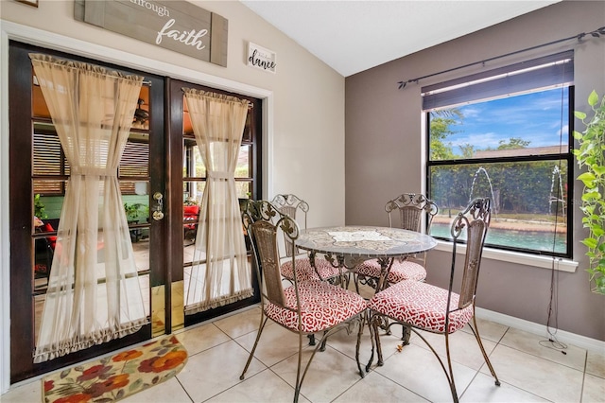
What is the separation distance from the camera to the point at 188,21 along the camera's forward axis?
2.26 m

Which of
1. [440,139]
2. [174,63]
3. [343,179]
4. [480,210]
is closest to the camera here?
[480,210]

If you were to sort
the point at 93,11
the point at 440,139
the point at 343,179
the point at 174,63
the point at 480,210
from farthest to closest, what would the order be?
the point at 343,179 > the point at 440,139 > the point at 174,63 > the point at 93,11 > the point at 480,210

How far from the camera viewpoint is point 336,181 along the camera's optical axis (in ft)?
11.8

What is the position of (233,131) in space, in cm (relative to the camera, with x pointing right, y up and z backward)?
(-64, 66, -260)

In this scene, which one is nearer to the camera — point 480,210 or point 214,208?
point 480,210

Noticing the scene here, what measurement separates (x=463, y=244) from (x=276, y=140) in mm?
2138

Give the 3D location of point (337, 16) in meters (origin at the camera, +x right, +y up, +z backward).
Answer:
(0.32, 1.69, -2.54)

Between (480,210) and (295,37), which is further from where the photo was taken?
(295,37)

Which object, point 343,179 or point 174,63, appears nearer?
point 174,63

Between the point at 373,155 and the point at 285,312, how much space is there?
7.66 ft

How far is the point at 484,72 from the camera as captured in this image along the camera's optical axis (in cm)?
253

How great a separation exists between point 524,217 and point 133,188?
326cm

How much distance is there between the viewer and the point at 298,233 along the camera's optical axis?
4.49 feet

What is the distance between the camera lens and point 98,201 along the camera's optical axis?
6.33ft

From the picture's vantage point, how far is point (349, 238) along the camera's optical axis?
6.65 feet

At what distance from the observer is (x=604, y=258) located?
1852mm

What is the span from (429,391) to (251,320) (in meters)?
1.52

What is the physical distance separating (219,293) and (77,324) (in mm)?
1011

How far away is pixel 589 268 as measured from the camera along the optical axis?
2094 millimetres

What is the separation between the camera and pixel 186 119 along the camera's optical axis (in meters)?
2.36

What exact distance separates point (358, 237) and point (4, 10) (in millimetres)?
2556

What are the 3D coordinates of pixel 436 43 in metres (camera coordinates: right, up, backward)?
(1.33, 1.57, -2.77)
